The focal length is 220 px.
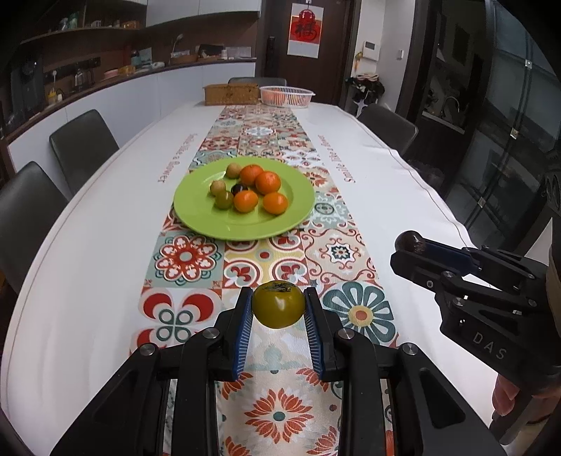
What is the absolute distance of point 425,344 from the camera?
0.189 m

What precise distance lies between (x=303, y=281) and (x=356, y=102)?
85.27 inches

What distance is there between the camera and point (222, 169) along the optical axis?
0.377 meters

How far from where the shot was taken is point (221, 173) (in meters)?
0.374

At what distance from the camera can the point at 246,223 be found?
0.296 m

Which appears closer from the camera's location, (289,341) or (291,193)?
(289,341)

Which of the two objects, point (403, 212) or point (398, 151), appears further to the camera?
point (398, 151)

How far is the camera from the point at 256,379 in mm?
165

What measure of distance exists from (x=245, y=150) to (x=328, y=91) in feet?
7.215

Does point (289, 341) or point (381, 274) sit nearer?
point (289, 341)

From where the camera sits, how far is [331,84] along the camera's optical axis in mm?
1920

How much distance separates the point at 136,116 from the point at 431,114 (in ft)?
8.814

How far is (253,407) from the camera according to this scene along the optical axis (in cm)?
14.6

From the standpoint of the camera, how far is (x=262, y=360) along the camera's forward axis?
0.588 feet

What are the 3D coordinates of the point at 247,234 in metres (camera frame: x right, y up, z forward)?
(-0.038, 0.005, 0.264)

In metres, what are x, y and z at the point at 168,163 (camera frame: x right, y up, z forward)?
(-0.249, 0.169, 0.423)

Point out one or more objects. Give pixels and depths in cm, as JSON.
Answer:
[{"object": "green fruit", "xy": [279, 308], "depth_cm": 10.6}, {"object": "green plate", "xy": [200, 218], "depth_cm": 28.6}]

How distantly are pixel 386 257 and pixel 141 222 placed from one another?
0.375m
